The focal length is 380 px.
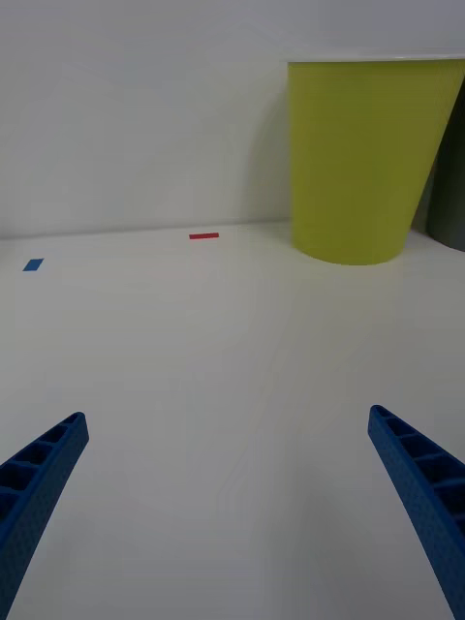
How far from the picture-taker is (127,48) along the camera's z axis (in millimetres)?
481

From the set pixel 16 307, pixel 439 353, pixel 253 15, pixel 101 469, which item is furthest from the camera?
pixel 253 15

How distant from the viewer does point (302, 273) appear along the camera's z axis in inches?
19.12

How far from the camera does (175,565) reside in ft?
0.65

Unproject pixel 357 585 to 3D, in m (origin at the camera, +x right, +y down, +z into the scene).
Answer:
(0.063, 0.136, 0.187)

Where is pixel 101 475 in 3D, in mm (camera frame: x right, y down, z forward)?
(-84, 106, 246)

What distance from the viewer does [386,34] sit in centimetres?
50.5

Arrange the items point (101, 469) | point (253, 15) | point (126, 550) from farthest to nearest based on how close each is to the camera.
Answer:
point (253, 15)
point (101, 469)
point (126, 550)

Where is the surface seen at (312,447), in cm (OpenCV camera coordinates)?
(5.6, 9.3, 26.2)

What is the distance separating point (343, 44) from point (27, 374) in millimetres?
557

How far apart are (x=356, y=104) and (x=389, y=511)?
0.37 m

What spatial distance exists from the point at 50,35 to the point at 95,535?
55.2 centimetres

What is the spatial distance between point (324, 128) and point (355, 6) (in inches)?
8.32

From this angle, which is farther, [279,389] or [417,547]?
[279,389]

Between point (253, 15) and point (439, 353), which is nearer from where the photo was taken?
point (439, 353)

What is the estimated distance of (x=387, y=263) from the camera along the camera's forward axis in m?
0.50

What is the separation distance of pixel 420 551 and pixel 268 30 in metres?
0.57

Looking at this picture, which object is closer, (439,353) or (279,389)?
(279,389)

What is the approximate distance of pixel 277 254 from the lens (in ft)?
1.75

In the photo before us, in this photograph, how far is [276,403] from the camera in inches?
11.80

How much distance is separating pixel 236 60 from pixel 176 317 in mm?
359

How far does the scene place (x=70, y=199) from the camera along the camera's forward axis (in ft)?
1.90

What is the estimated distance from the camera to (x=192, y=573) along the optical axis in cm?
19.4
